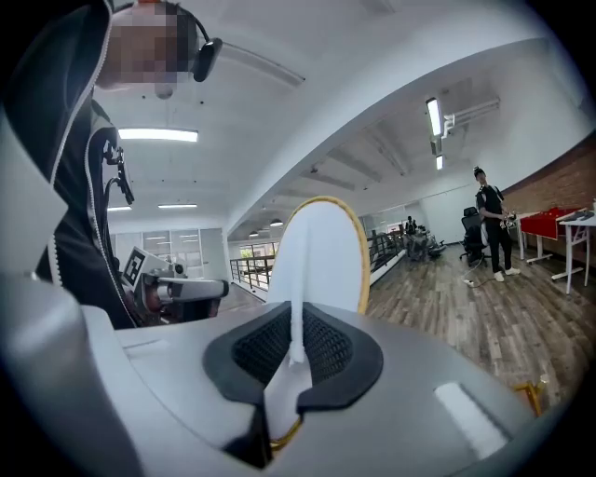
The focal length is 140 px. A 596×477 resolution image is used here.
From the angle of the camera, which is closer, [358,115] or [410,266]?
[358,115]

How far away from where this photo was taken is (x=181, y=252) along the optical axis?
4142mm

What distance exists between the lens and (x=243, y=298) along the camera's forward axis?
3152mm

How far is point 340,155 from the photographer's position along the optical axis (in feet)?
12.640

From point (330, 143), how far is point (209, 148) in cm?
289.6

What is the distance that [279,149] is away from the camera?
7.025 ft

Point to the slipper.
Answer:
[317,257]

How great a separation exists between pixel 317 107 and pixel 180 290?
2.126m

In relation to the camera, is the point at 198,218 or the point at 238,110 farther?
the point at 198,218

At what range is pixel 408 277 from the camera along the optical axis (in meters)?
2.505

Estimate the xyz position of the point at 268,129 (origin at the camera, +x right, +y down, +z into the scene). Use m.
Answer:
(-0.617, -2.088, 2.476)

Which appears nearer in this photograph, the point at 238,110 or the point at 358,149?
the point at 238,110

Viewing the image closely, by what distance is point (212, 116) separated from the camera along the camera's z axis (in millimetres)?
1892

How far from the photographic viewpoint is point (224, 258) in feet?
16.741

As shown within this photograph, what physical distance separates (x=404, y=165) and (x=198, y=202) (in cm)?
805.1

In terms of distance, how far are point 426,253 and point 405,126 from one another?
11.786 feet

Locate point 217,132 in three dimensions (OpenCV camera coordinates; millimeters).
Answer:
(-1669, -2030, 2282)

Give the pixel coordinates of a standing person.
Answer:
(491,224)

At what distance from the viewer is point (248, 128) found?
236.3 cm
